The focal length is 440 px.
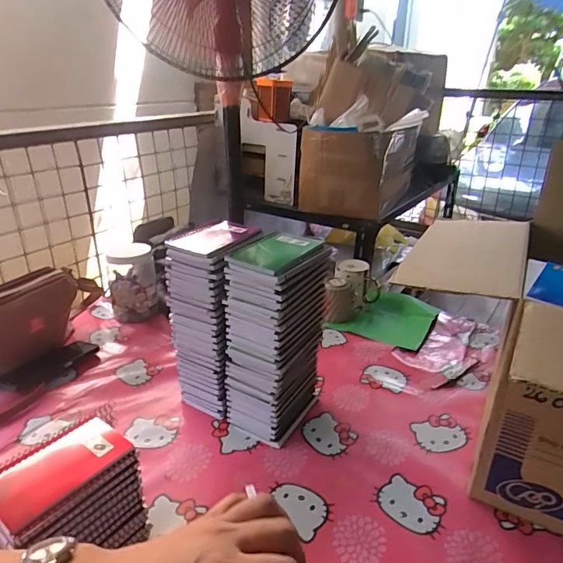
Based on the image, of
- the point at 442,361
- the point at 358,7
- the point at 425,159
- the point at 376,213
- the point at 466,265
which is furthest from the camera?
the point at 358,7

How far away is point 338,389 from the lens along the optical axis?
769 mm

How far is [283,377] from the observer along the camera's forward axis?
0.61 metres

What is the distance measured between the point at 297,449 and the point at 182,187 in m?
0.84

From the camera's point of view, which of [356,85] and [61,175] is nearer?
[61,175]

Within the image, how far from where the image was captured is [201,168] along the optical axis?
4.368ft

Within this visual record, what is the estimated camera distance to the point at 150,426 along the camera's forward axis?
0.69m

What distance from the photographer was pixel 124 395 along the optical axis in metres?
0.75

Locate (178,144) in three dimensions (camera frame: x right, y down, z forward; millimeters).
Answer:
(-284, -379, 1221)

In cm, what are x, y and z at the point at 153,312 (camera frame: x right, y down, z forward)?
(-28.9, 7.1, 99.9)

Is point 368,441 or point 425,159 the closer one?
point 368,441

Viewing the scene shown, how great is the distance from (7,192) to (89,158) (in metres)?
0.20

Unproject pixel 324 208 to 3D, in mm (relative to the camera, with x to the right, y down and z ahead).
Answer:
(110, -188, 1129)

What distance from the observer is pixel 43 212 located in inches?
37.78

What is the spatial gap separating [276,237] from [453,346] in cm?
46.4

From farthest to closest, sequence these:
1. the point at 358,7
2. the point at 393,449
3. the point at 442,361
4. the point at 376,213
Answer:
the point at 358,7 → the point at 376,213 → the point at 442,361 → the point at 393,449

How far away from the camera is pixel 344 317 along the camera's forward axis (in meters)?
0.99

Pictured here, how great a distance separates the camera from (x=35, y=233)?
95.4 cm

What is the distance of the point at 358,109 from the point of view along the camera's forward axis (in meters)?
1.07

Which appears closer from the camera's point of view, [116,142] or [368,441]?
[368,441]

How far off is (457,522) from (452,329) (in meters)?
0.46

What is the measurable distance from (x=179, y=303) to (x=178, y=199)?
665 millimetres

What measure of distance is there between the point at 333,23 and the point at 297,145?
3.083 ft
